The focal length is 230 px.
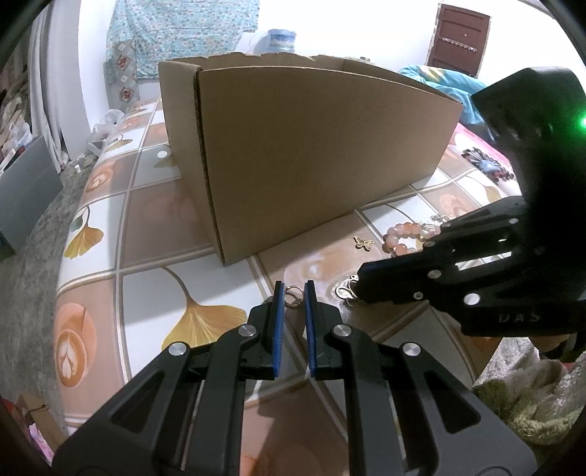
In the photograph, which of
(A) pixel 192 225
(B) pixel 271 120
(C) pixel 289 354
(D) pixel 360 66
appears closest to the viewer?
(B) pixel 271 120

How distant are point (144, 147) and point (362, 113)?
0.891ft

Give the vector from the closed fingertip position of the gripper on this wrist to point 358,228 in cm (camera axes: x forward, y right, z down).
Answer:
(4.3, 5.1, -3.8)

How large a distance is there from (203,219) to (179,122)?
0.208 feet

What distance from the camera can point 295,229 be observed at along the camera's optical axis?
15.2cm

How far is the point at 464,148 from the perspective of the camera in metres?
0.337

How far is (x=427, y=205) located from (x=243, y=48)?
81.32 inches

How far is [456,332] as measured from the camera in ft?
0.384

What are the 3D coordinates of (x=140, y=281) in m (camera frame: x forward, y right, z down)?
(0.118, -0.100, 0.031)

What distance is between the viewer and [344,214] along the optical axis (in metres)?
0.183

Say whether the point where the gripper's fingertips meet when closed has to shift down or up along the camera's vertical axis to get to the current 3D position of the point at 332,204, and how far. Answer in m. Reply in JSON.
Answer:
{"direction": "up", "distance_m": 0.055}

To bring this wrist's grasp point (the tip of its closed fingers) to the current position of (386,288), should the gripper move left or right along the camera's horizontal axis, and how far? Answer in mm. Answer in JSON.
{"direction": "right", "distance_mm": 50}

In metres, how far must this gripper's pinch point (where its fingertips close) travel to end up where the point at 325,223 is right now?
0.065

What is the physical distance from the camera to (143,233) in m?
0.145

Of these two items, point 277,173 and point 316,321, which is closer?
point 316,321

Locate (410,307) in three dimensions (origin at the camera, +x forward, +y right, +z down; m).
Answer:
(0.130, 0.077, 0.050)

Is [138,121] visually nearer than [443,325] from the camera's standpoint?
No

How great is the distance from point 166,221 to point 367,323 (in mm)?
160

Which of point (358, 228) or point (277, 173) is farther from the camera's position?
point (358, 228)

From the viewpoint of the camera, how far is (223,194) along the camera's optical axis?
0.097 meters

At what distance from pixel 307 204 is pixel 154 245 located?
0.112m

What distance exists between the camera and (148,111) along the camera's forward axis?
34.9 cm

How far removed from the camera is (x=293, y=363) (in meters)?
0.102

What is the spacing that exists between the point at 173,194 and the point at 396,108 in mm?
187

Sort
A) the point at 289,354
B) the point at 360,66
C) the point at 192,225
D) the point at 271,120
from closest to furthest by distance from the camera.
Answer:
the point at 271,120 → the point at 289,354 → the point at 192,225 → the point at 360,66

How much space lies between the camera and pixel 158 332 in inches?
3.94

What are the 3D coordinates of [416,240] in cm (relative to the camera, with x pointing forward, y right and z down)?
(17.2, 10.4, 0.7)
